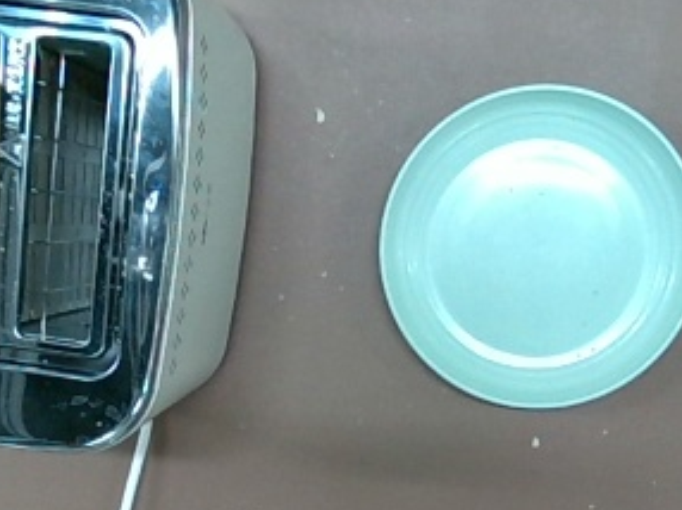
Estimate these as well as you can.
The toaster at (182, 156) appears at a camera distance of 17.1 in.
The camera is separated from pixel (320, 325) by 23.9 in.
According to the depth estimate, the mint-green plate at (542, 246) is 23.1 in from the camera.
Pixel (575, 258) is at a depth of 23.0 in.
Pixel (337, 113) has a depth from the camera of 23.7 in.
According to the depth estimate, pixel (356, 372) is 23.9 in from the camera.
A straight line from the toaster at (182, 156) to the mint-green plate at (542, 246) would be 10.0 in long.
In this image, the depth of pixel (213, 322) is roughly 21.7 in.
